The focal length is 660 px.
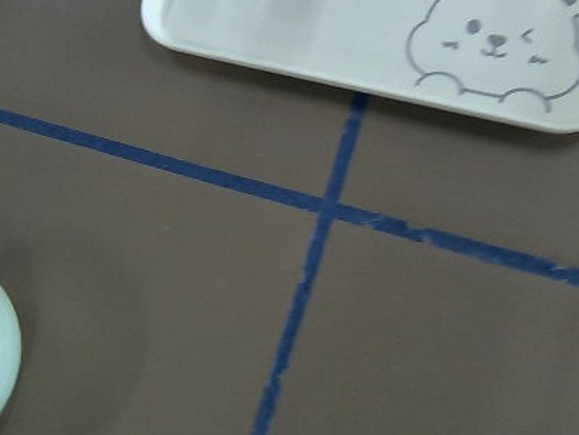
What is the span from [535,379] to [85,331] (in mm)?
270

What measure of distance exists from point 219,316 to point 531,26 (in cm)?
25.5

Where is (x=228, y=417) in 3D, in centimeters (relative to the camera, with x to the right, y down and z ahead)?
(-3.6, 11.6, 38.9)

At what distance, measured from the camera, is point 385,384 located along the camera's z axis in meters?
0.37

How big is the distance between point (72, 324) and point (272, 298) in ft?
0.44

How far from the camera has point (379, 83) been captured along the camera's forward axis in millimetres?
403

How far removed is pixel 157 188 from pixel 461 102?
0.20m

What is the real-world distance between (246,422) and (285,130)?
0.18m

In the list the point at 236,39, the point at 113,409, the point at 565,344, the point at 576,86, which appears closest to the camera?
the point at 565,344

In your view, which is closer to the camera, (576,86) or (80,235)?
(576,86)

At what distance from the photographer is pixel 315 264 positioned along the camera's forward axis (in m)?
0.39

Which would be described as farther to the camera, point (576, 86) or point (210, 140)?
point (210, 140)

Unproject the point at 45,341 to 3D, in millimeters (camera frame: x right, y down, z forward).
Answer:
(-157, 79, 428)

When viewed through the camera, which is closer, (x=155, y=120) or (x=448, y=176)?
(x=448, y=176)

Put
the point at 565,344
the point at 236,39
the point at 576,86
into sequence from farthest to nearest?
the point at 236,39 → the point at 576,86 → the point at 565,344

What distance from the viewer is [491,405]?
1.164 feet

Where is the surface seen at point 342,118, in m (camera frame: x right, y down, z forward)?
(0.033, -0.062, 0.409)

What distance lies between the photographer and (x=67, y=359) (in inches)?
16.60

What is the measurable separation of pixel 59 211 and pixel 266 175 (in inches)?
5.72

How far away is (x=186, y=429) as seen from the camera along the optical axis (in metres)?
0.39

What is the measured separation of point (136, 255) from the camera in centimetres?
42.5

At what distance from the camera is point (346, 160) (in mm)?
402

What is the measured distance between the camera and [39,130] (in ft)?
1.52
